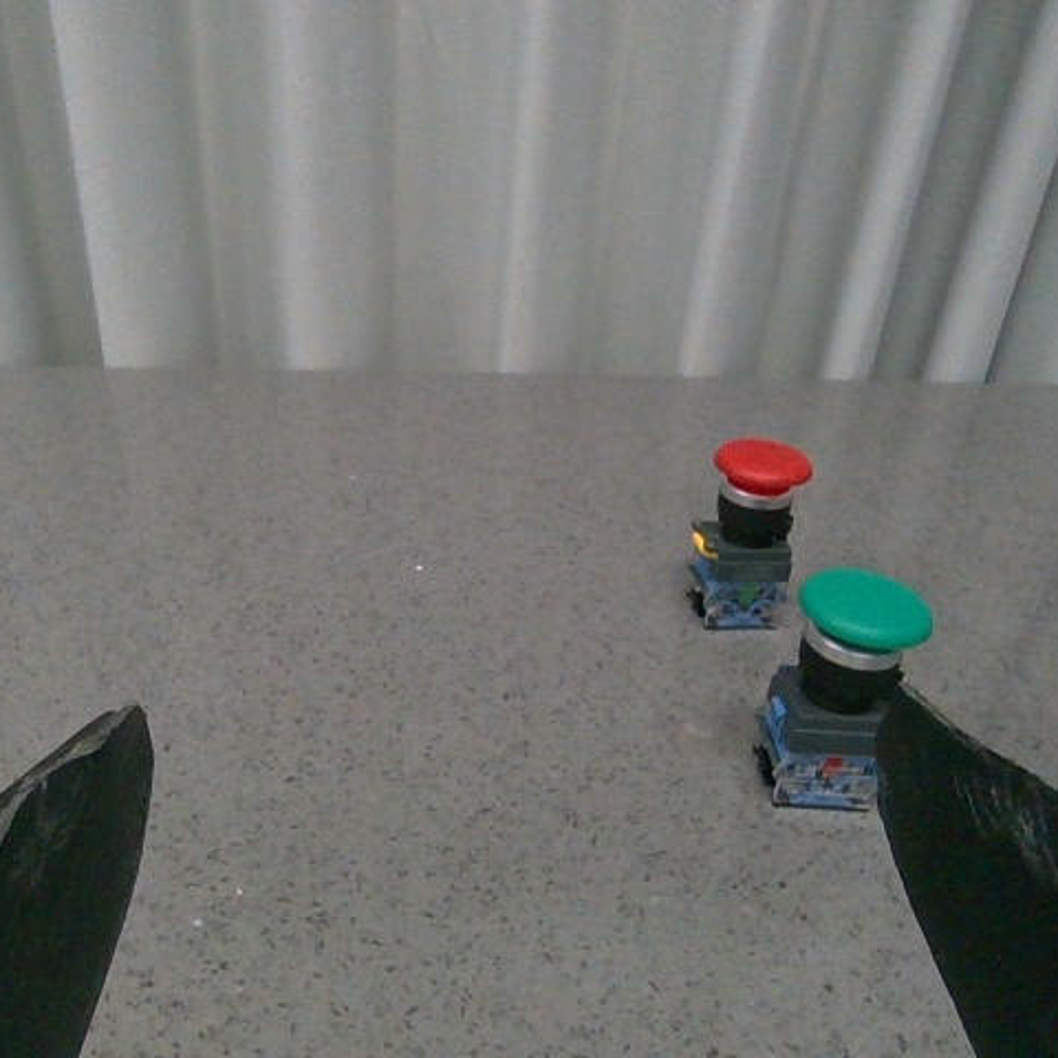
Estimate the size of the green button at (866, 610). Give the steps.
Real size ≈ 3.5 cm
Opposite edges: (803, 610), (929, 610)
Size in the image = 929 - 803 = 126 px
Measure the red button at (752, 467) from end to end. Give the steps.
Real size ≈ 3.6 cm
Opposite edges: (717, 467), (812, 467)
Size in the image = 812 - 717 = 95 px
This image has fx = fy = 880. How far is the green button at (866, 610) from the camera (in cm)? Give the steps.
Depth = focal length · real size / size in the image = 880 · 3.5 / 126 = 24.4 cm
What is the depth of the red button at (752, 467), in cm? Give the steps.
Depth = focal length · real size / size in the image = 880 · 3.6 / 95 = 33.3 cm
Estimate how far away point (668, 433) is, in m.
0.570
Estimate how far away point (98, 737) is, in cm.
8.7
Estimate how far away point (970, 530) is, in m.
0.460
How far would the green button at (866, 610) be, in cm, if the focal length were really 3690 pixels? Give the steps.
Depth = focal length · real size / size in the image = 3690 · 3.5 / 126 = 102.5 cm
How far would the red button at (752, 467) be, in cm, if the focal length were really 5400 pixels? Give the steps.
Depth = focal length · real size / size in the image = 5400 · 3.6 / 95 = 204.6 cm
